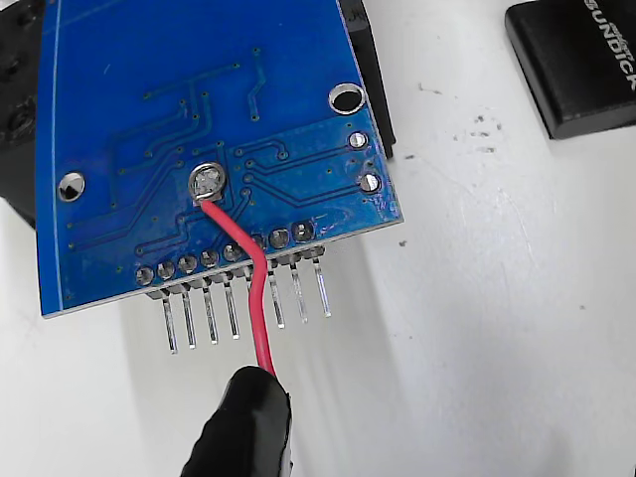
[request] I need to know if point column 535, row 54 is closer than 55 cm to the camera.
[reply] yes
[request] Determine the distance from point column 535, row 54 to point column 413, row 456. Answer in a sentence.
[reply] My estimate is 14.3 cm.
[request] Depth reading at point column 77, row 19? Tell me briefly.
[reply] 18.4 cm, roughly.
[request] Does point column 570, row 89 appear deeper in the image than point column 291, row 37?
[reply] yes
